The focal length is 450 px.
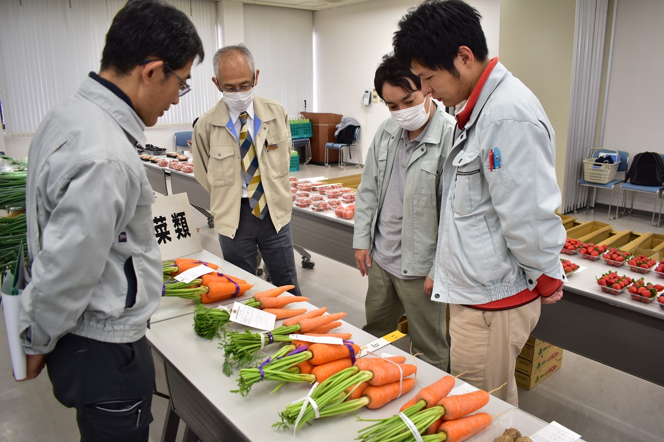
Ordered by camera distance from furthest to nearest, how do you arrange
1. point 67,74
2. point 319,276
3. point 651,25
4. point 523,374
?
point 67,74, point 651,25, point 319,276, point 523,374

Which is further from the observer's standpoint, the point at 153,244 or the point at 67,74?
the point at 67,74

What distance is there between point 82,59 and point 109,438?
8.91 metres

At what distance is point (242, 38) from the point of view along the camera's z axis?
32.3 ft

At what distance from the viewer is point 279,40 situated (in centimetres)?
1046

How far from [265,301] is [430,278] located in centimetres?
66

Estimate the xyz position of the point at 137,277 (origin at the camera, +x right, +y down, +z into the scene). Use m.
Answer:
(-0.46, 0.14, 1.07)

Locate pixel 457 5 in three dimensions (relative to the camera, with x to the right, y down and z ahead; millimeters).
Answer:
(358, -616, 1278)

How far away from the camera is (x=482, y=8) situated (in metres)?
7.61

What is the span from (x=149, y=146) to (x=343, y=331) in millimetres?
5159

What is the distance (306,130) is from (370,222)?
27.7 feet

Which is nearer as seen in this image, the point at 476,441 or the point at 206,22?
the point at 476,441

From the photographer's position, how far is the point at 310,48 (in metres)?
11.0

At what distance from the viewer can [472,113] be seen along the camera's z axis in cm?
135

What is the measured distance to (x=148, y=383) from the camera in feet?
3.89

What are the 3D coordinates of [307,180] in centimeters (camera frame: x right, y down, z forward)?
(-23, -39, 425)

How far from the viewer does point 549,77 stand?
5664mm

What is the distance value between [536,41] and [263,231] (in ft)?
16.2

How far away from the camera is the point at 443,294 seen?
4.60 feet

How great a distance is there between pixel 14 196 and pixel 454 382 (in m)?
2.29

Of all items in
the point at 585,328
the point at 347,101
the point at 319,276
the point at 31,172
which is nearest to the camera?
the point at 31,172

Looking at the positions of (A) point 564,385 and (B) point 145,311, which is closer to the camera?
(B) point 145,311

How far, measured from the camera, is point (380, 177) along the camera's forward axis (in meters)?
2.02
